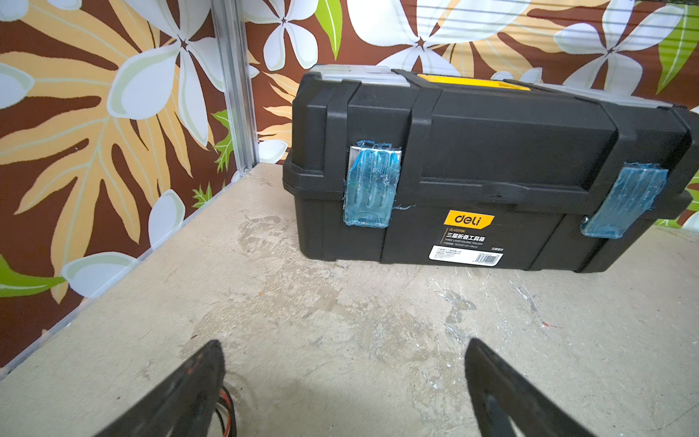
The depth of the point at (83,109) is 24.6 cm.
Given the point at (117,207) and the point at (563,137), the farther one from the lens is the point at (117,207).
The point at (563,137) and the point at (569,388) are 19.9 cm apart.
Between the point at (569,388) and the point at (514,229), the nearer to the camera turns out to be the point at (569,388).
The camera is separated from the point at (196,257) by 28.7 cm.
The z-distance from the camera to the point at (300,224) is 26.7 cm.
The 3D distance between the point at (514,229) and the point at (117,207) comes to 46.0 cm.
